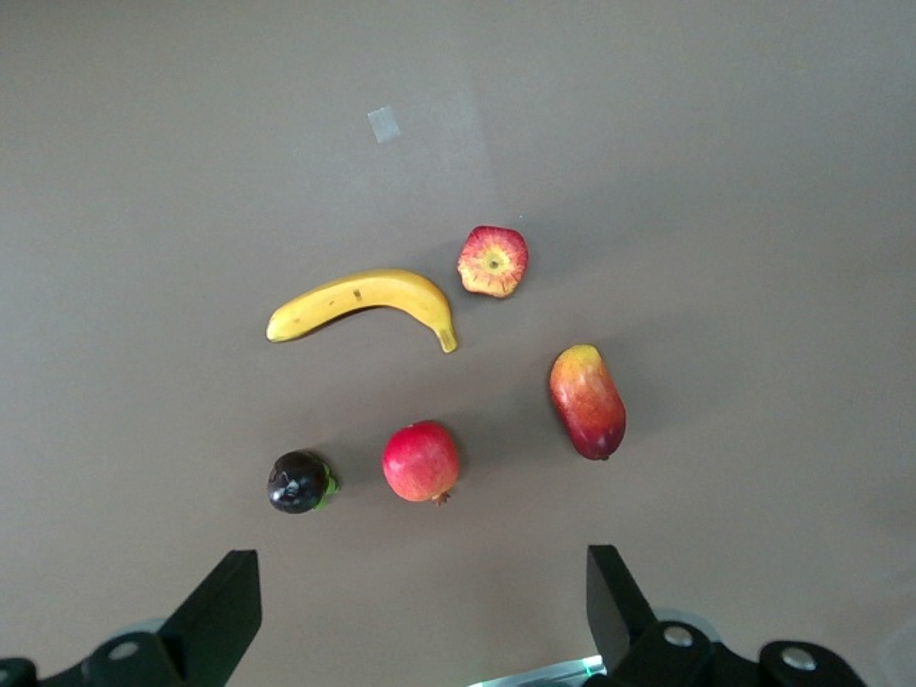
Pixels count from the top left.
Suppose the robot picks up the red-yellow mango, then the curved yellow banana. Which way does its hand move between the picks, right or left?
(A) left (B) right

(A) left

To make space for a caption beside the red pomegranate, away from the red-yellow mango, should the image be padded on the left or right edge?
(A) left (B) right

(A) left

